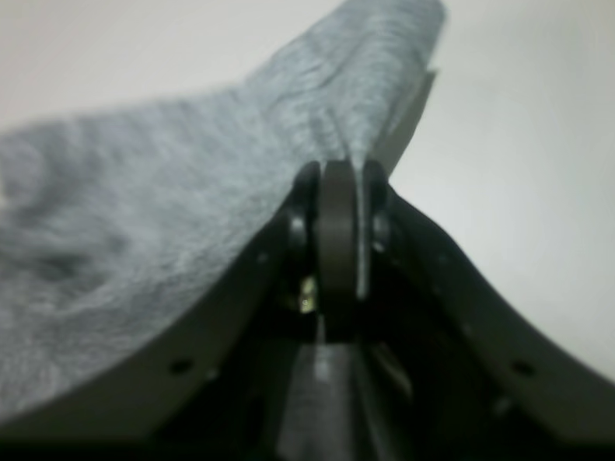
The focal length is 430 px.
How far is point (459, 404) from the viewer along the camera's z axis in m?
0.06

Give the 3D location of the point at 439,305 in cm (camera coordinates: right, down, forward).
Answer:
(2.1, 1.2, 6.7)

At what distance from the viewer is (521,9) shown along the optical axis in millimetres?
146

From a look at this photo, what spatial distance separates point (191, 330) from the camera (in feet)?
0.23

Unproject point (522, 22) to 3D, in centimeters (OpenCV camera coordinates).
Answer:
(8.0, -7.8, 14.6)

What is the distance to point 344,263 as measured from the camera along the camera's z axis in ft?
0.30

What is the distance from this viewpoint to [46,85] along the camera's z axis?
20.3 cm

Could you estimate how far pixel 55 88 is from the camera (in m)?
0.20

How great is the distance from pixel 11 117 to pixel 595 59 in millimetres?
242

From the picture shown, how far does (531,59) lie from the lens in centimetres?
14.3

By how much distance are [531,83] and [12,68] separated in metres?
0.22

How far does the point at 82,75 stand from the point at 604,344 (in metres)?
0.23

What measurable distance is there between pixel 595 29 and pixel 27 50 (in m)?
0.24

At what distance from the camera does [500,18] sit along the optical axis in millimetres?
148

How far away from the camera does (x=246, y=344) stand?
66mm

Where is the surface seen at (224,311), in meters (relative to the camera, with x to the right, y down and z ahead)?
(-0.013, 0.013, 0.073)
